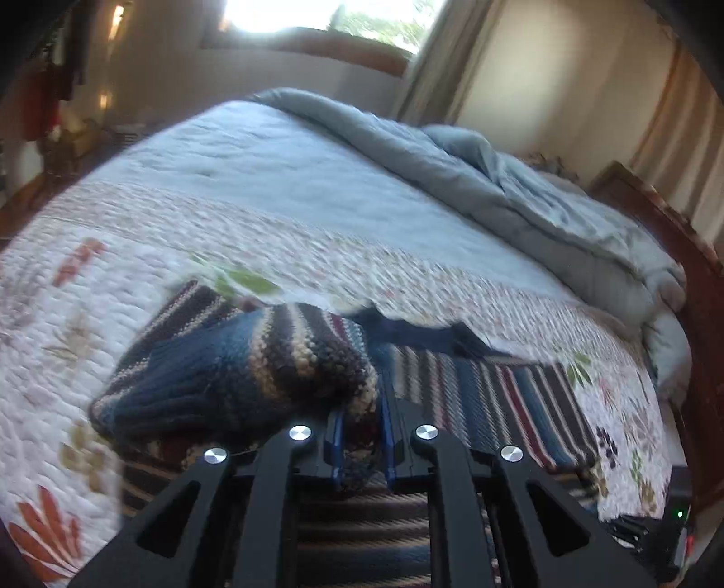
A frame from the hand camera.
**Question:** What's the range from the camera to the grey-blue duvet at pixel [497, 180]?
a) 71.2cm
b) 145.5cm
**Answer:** a) 71.2cm

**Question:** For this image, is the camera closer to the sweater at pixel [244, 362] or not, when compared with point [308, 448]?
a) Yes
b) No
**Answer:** b) No

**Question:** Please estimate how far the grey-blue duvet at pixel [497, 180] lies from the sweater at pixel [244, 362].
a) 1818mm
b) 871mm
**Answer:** b) 871mm

